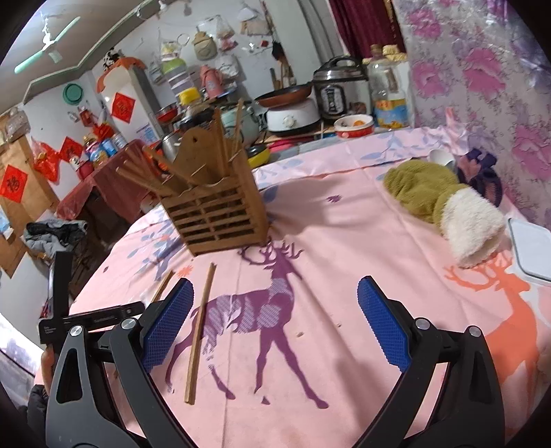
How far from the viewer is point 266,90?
6.684 feet

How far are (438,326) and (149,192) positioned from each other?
90.73 inches

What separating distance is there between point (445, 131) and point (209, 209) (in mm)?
596

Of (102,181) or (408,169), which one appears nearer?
(408,169)

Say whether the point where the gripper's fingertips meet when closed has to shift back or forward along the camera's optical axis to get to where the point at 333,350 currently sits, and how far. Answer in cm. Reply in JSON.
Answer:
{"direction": "forward", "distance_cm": 2.8}

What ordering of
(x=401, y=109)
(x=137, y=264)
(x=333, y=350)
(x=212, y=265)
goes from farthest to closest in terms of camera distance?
(x=401, y=109) > (x=137, y=264) > (x=212, y=265) > (x=333, y=350)

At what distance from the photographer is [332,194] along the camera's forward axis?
1.201 ft

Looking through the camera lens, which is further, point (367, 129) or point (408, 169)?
point (367, 129)

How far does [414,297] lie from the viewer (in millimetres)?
166

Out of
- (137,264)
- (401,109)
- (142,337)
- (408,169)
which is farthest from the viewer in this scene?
(401,109)

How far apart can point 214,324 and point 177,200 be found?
0.614 feet

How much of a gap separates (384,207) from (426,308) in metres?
0.176

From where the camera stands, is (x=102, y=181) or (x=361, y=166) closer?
(x=361, y=166)

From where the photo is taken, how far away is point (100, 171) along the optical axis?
48.43 inches

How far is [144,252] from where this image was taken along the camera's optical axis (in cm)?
42.7

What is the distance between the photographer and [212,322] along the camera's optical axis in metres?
0.225

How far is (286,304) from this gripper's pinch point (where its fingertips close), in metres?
0.104

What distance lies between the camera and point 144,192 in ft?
5.864

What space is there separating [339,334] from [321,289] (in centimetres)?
5.9

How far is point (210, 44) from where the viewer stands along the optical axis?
160.8cm

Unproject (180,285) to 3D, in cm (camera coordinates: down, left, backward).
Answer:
(3.4, 4.9, -9.8)

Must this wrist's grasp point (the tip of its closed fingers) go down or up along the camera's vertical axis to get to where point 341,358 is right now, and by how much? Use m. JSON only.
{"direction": "down", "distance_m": 0.083}

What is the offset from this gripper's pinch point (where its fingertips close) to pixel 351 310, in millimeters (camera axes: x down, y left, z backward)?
(52, -73, -55)

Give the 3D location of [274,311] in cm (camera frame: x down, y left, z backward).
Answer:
(9.8, 0.2, -21.4)

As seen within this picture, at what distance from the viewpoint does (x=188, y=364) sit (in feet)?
0.593

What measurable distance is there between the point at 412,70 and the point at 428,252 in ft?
1.740

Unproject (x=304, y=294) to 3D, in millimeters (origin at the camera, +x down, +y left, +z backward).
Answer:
(81, -31, -219)
